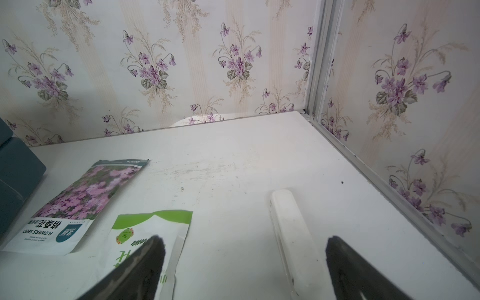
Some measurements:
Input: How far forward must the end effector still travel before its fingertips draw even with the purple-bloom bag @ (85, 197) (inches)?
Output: ~5.4 in.
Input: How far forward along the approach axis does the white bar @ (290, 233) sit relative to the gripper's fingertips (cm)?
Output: ~5.5 cm.
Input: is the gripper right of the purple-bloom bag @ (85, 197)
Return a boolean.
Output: True
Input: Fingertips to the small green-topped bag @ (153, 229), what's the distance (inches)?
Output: ~7.0 in.
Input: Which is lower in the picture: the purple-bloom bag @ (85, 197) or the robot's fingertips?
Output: The robot's fingertips.
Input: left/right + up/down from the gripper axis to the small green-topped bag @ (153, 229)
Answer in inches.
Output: Left by 4.6 in / down by 3.9 in.
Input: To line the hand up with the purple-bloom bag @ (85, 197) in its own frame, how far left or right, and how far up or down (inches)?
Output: Left by 9.5 in / down by 3.6 in.
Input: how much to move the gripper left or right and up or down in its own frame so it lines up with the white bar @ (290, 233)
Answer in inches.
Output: Right by 2.0 in / down by 2.3 in.
